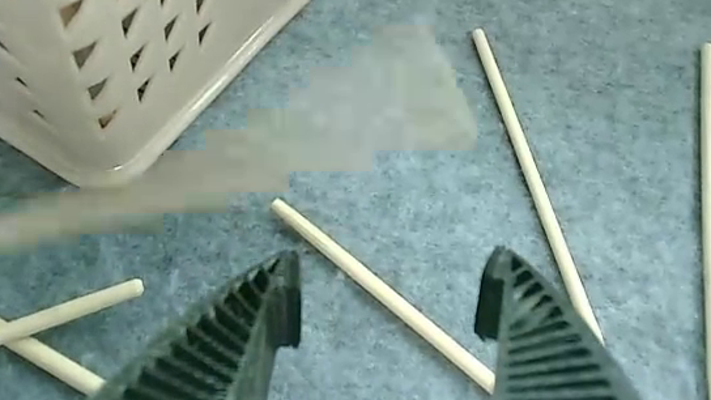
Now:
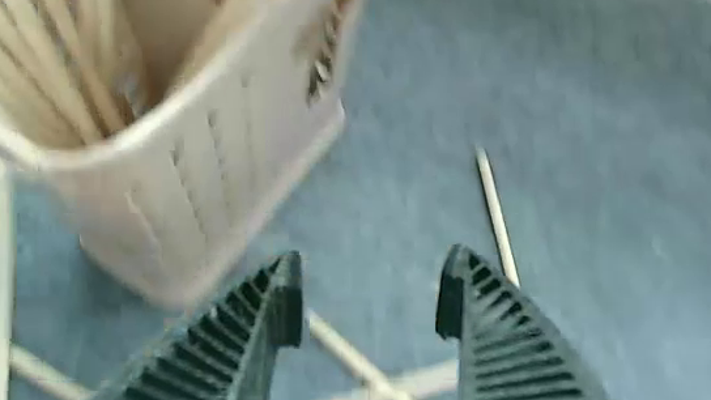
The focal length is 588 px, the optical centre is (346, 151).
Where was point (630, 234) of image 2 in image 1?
[654, 120]
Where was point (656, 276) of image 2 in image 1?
[689, 165]
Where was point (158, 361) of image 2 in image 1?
on the gripper
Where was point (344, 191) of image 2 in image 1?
[315, 68]
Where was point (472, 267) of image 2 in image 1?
on the gripper
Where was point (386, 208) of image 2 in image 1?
[367, 88]
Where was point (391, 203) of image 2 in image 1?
[373, 82]
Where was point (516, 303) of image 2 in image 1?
on the gripper
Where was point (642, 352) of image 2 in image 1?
[685, 247]
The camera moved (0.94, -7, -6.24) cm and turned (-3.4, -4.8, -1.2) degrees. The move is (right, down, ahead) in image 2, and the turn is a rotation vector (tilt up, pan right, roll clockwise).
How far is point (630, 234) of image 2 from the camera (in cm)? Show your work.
Match in image 1: (654, 120)
Lens distortion: small
Corrected for the turn = (654, 120) rotated by (3.4, 4.8, 1.2) degrees = (723, 90)
Disparity in y = 90 - 234 = -144 px
Pixels from centre = 90 - 151 = -61 px
Depth = (focal length * move down - pixels from centre * move ahead) / disparity = (588 * (-7) - (-61) * (-6.24)) / (-144) = (-4116 - 380.64) / (-144) = -4496.64 / (-144) = 31.2 cm
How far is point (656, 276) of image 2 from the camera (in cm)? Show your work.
Match in image 1: (689, 165)
Lens distortion: small
Corrected for the turn = (689, 165) rotated by (3.4, 4.8, 1.2) degrees = (759, 138)
Disparity in y = 138 - 276 = -138 px
Pixels from centre = 138 - 151 = -13 px
Depth = (focal length * move down - pixels from centre * move ahead) / disparity = (588 * (-7) - (-13) * (-6.24)) / (-138) = (-4116 - 81.12) / (-138) = -4197.12 / (-138) = 30.4 cm
